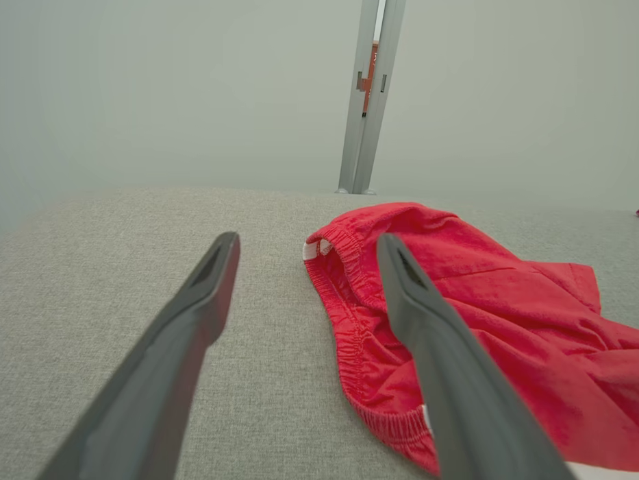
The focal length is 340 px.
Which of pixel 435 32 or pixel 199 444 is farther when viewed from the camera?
pixel 435 32

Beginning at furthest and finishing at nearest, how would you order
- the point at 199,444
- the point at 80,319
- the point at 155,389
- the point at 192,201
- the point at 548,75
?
the point at 548,75 → the point at 192,201 → the point at 80,319 → the point at 199,444 → the point at 155,389

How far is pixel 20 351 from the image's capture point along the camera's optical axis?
210mm

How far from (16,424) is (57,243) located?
0.19m

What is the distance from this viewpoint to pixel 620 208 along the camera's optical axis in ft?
3.00

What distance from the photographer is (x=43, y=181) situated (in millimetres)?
695

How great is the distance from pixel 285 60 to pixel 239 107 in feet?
0.43

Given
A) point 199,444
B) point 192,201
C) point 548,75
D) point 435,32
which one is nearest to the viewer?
point 199,444

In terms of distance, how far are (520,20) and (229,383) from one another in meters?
0.82

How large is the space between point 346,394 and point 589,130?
91.5 centimetres

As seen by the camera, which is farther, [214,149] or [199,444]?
[214,149]

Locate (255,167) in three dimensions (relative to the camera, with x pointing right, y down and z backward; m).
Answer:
(-0.145, -0.165, -0.747)

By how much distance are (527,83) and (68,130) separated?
977 millimetres

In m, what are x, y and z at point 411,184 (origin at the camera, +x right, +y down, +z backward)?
(0.219, -0.135, -0.813)

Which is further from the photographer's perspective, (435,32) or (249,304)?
(435,32)

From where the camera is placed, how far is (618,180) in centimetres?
86.8

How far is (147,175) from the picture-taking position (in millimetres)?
722

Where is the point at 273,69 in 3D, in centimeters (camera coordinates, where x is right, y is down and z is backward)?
(-9.1, -34.0, -64.4)

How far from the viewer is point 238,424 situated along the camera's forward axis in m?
0.19

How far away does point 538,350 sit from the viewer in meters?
0.21

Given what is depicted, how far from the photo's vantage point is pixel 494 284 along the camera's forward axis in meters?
0.24

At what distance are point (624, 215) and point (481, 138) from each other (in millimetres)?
325

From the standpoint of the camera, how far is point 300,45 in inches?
24.75
